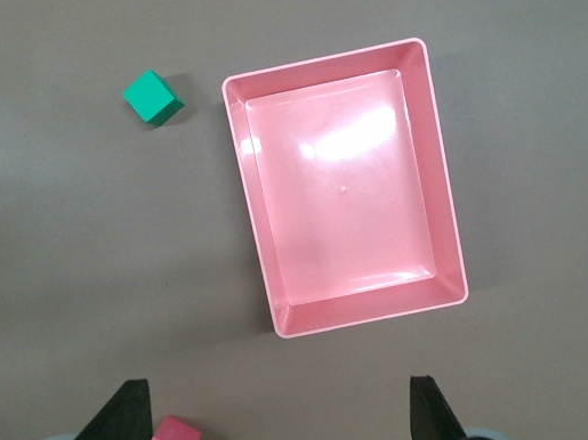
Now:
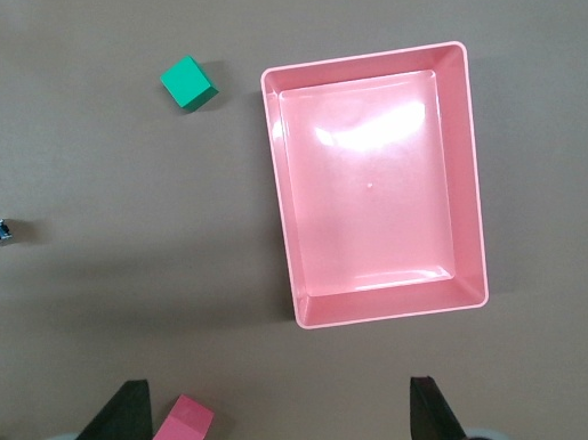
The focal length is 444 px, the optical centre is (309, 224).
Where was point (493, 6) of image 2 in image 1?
[452, 2]
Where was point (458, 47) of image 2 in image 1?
[417, 43]
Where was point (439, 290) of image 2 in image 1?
[419, 289]
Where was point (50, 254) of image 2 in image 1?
[23, 280]
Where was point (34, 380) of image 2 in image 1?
[13, 411]
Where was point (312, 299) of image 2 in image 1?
[292, 308]
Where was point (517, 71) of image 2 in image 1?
[481, 65]
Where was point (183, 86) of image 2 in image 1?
[146, 100]
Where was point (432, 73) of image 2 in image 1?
[396, 72]
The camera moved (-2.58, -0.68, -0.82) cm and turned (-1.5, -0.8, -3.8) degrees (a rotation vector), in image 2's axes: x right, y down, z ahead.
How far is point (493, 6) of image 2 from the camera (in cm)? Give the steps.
Match in image 1: (452, 2)
Lens distortion: small
With the camera's turn undone = (452, 2) rotated by (1.5, 0.8, 3.8) degrees = (476, -3)
Shift in x = 476 − 493 = -17 px
Pixels from centre = 476 − 309 = 167 px
Depth = (focal length × move right − pixels from centre × move ahead) ÷ shift = (444 × (-2.58) − 167 × (-0.82)) ÷ (-17) = (-1145.52 − (-136.94)) ÷ (-17) = -1008.58 ÷ (-17) = 59.3 cm
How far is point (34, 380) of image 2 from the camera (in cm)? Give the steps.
Match in image 1: (13, 411)
Lens distortion: small
With the camera's turn undone = (13, 411) rotated by (1.5, 0.8, 3.8) degrees = (14, 376)
Shift in x = 14 − 34 = -20 px
Pixels from centre = 14 − 309 = -295 px
Depth = (focal length × move right − pixels from centre × move ahead) ÷ shift = (444 × (-2.58) − (-295) × (-0.82)) ÷ (-20) = (-1145.52 − 241.9) ÷ (-20) = -1387.42 ÷ (-20) = 69.4 cm
